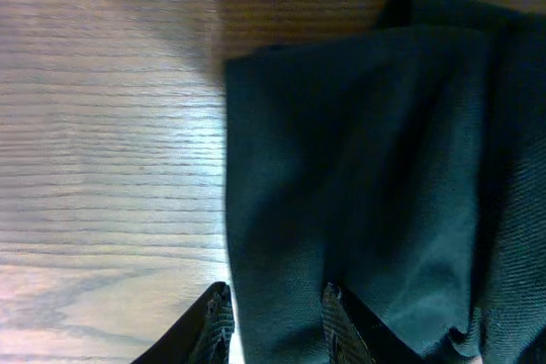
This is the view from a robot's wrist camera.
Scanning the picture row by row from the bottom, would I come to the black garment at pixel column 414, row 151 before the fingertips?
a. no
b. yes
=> a. no
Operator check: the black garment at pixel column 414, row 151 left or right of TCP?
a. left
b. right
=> b. right
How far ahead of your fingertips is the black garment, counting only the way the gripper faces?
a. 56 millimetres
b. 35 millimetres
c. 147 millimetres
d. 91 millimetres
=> b. 35 millimetres
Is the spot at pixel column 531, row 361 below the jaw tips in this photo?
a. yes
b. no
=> a. yes
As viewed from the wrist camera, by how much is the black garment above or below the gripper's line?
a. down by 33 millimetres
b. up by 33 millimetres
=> b. up by 33 millimetres
